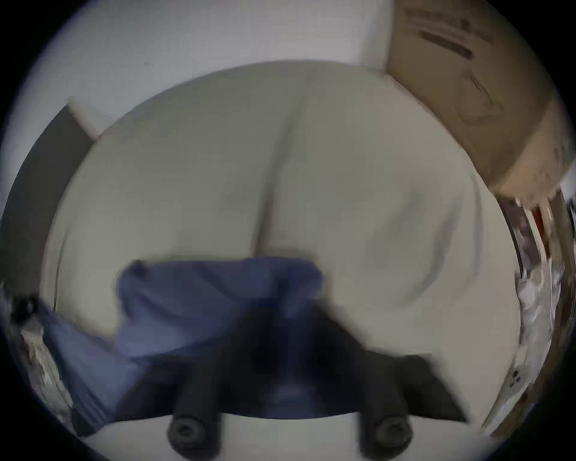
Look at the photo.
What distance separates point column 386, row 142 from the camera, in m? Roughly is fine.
0.18
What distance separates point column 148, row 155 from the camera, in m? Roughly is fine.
0.19
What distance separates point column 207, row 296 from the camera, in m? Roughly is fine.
0.11
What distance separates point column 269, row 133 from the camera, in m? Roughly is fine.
0.18
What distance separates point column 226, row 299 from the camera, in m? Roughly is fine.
0.11
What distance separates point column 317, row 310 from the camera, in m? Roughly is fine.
0.09
